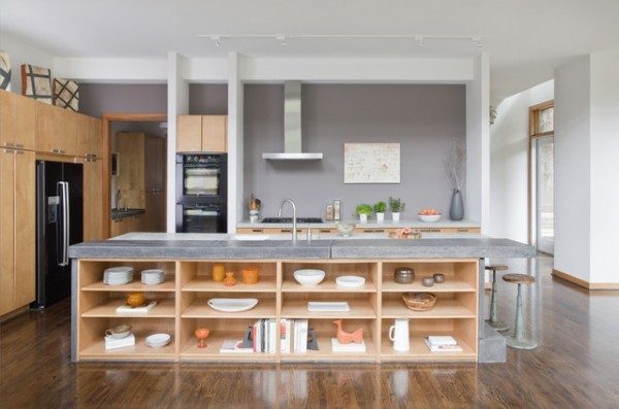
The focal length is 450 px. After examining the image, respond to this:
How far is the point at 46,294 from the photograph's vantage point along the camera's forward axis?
469cm

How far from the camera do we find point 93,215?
18.3ft

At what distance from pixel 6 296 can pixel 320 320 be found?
301 cm

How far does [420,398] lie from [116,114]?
5218mm

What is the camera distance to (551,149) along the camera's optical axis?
26.8ft

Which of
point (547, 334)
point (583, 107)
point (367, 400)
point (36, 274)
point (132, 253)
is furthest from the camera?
point (583, 107)

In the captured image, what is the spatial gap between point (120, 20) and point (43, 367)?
130 inches

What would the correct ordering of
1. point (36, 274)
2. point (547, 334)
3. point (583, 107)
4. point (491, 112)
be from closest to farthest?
point (547, 334)
point (36, 274)
point (583, 107)
point (491, 112)

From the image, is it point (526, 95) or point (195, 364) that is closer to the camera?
point (195, 364)

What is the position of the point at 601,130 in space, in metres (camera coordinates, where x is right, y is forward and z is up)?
(3.61, 5.50, 0.92)

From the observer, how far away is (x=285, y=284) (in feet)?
10.8

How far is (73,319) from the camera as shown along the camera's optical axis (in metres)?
3.22

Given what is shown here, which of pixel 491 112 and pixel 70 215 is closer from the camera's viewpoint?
pixel 70 215

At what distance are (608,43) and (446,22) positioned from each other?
85.5 inches

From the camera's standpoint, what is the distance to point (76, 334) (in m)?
3.22

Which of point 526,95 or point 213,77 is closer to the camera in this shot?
point 213,77

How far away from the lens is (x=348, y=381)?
2939 mm

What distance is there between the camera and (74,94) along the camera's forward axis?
570 centimetres

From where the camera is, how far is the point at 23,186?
4395 millimetres

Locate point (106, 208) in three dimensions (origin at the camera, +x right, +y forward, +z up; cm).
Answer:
(-268, 589, -5)

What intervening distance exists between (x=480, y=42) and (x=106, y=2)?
395 centimetres

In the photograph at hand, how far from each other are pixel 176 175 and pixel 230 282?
2.66 m

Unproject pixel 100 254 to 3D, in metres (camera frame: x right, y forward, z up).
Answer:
(-1.49, 3.17, -0.36)
